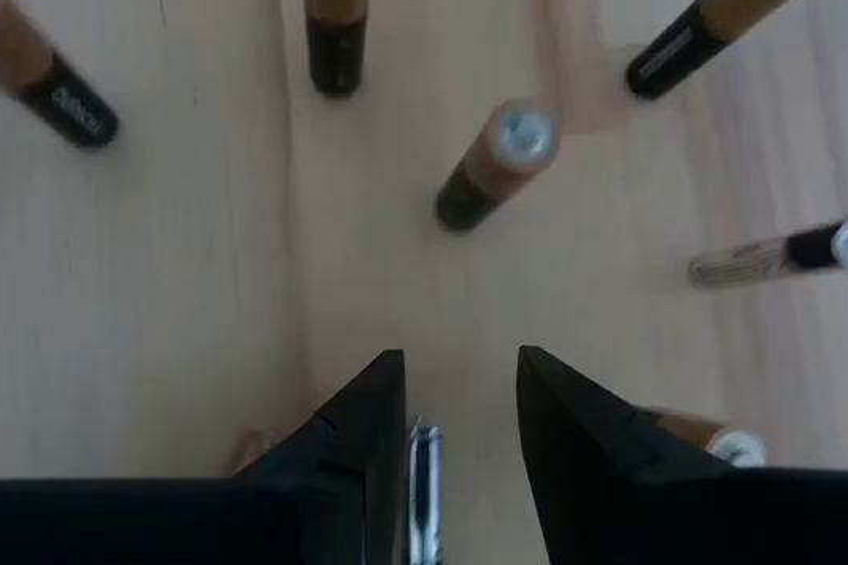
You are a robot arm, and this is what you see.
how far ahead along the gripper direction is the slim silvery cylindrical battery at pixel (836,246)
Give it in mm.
7 mm.
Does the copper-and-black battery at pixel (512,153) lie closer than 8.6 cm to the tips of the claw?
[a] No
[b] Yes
b
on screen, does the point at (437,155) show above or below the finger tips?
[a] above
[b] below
a
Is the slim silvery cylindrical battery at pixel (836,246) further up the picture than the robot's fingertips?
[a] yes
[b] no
a
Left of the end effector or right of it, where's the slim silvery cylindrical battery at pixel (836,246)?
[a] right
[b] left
a
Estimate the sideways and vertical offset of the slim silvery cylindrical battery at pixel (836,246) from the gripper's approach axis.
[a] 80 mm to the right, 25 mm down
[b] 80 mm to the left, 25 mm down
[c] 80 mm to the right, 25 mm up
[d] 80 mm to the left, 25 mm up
c
